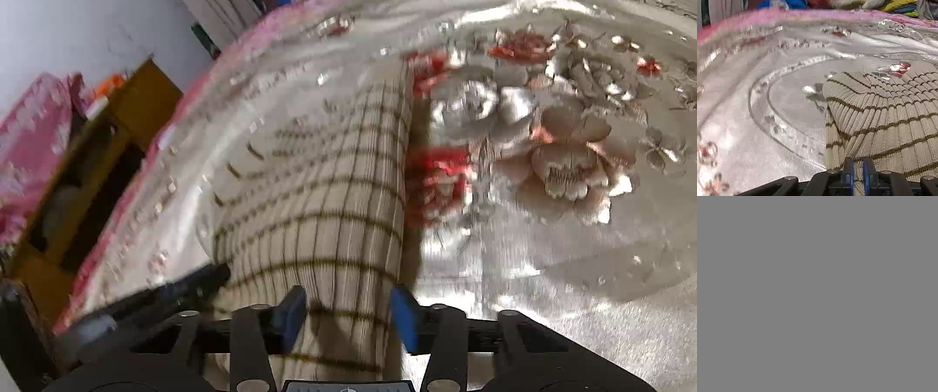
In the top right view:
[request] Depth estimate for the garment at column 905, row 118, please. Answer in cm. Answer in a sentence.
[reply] Along the camera's viewing axis, the garment at column 905, row 118 is 16.5cm out.
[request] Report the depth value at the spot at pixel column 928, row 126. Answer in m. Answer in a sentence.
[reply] The estimated depth of the spot at pixel column 928, row 126 from the camera is 0.152m.
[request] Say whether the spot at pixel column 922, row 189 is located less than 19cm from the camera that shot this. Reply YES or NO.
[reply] YES
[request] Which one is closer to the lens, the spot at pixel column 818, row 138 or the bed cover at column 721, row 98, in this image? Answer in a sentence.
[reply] Weighing the spot at pixel column 818, row 138 against the bed cover at column 721, row 98 for camera distance, the nearer is the spot at pixel column 818, row 138.
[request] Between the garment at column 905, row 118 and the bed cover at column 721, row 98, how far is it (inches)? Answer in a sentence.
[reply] The segment joining the bed cover at column 721, row 98 and the garment at column 905, row 118 has a length of 10.9in.
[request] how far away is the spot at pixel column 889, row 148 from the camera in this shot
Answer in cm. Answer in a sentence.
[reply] The spot at pixel column 889, row 148 is at a depth of 14.8cm.
